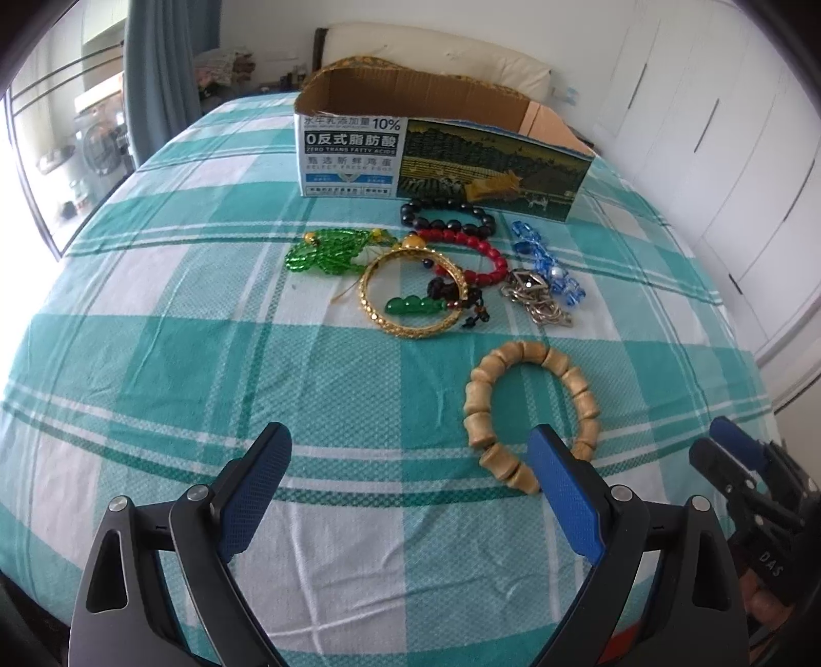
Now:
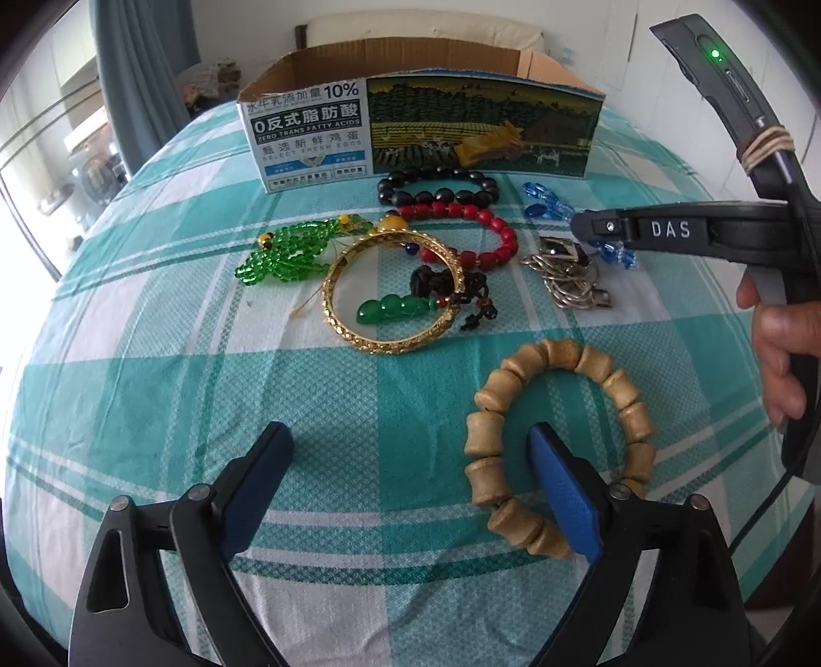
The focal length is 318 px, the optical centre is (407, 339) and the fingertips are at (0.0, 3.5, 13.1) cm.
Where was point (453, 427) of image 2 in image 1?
[455, 393]
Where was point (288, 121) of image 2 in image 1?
[336, 140]
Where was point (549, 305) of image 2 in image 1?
[525, 318]
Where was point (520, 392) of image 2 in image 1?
[503, 372]
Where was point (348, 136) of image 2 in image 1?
[382, 162]
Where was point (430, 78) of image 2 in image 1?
[458, 127]
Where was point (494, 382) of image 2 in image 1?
[486, 363]
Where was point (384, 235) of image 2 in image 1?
[408, 250]
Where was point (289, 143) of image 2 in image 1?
[332, 158]
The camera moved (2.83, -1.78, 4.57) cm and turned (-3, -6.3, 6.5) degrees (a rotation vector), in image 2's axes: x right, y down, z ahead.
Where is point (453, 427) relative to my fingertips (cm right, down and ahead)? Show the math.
Match in image 1: (455, 393)
Lens distortion: small
Without the rotation = (455, 393) rotated by (3, 6.3, -6.5) degrees = (496, 369)
Parallax in y = 369 - 427 = -58 px
Pixels from centre = 369 - 339 = 30 px
Depth = (focal length * move down - pixels from centre * move ahead) / parallax = (318 * (-1.78) - 30 * 4.57) / (-58) = (-566.04 - 137.1) / (-58) = -703.14 / (-58) = 12.1 cm
Right of the camera ≈ 1.8 cm
Down from the camera ≈ 3.5 cm
From the fingertips = (right, down, depth) - fingertips = (1.8, 3.5, 12.1) - (0.0, 3.5, 13.1) = (1.8, 0.0, -1.0) cm
Between the fingers? yes
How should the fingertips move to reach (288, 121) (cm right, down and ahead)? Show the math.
Match in image 1: (336, 140)
Lens distortion: too large to triangulate
Estimated depth ≈ 16.5 cm
Right of the camera ≈ -8.0 cm
Down from the camera ≈ -14.6 cm
From the fingertips = (right, down, depth) - fingertips = (-8.0, -14.6, 16.5) - (0.0, 3.5, 13.1) = (-8.0, -18.1, 3.4) cm
Between the fingers? no
